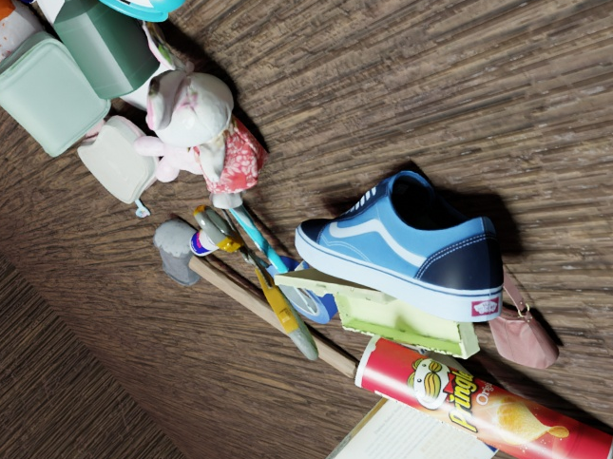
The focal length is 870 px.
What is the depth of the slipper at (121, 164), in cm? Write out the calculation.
Opposite edges: (101, 126), (153, 182)
True span parallel to the image plane ≈ 9.7 cm
Span in the image = √((153 − 101)² + (182 − 126)²) = 76 px
Distance = focal length × true span ÷ span in the image = 870 × 9.7 ÷ 76 = 111.0 cm
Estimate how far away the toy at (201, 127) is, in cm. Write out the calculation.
Opposite edges: (145, 23), (238, 207)
True span parallel to the image plane ≈ 19.4 cm
Span in the image = √((238 − 145)² + (207 − 23)²) = 206 px
Distance = focal length × true span ÷ span in the image = 870 × 19.4 ÷ 206 = 81.9 cm
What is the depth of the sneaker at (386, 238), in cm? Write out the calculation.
Opposite edges: (295, 229), (500, 307)
True span parallel to the image plane ≈ 18.1 cm
Span in the image = √((500 − 295)² + (307 − 229)²) = 219 px
Distance = focal length × true span ÷ span in the image = 870 × 18.1 ÷ 219 = 71.9 cm
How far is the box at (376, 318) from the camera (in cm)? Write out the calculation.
Opposite edges: (274, 280), (478, 351)
True span parallel to the image plane ≈ 20.4 cm
Span in the image = √((478 − 274)² + (351 − 280)²) = 216 px
Distance = focal length × true span ÷ span in the image = 870 × 20.4 ÷ 216 = 82.2 cm
